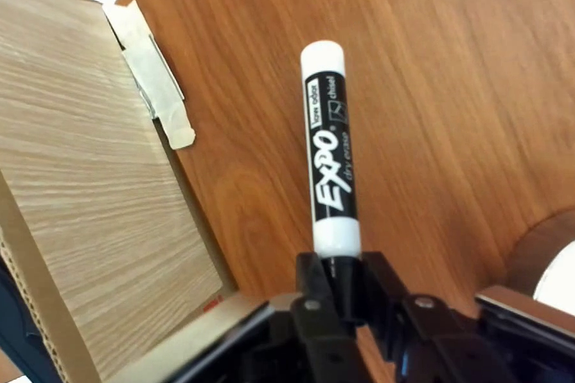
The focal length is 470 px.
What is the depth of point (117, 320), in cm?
22.3
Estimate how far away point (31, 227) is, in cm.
19.8
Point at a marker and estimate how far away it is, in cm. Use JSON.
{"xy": [335, 222], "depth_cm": 17.4}
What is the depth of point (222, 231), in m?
0.336
